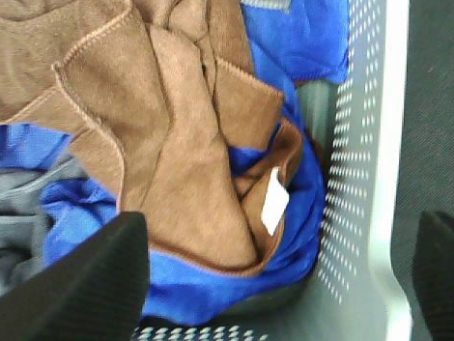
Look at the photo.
1. how far ahead of the gripper tips is the brown towel at (x=122, y=54) along its axis
A) 15 cm
B) 11 cm
C) 22 cm
A
2. Which one's nearer to the gripper jaws — the grey cloth at (x=12, y=224) or the white tag at (x=276, y=199)?
A) the white tag
B) the grey cloth
A
3. How much approach distance remains between the fingertips and the blue cloth at (x=301, y=40)?
A) 114 cm
B) 41 cm
C) 69 cm
D) 25 cm
D
4. can u tell if the blue cloth at (x=301, y=40) is left or right of gripper
A) right
B) left
A
5. Approach-axis distance from fingertips to the grey perforated basket at (x=347, y=326), please.
A) 17 cm
B) 6 cm
C) 30 cm
D) 10 cm
D
6. is the brown towel at (x=122, y=54) left of the jaws
A) Yes
B) No
A
7. to reach the grey perforated basket at (x=347, y=326) do the jaws go right?
A) Yes
B) No
A
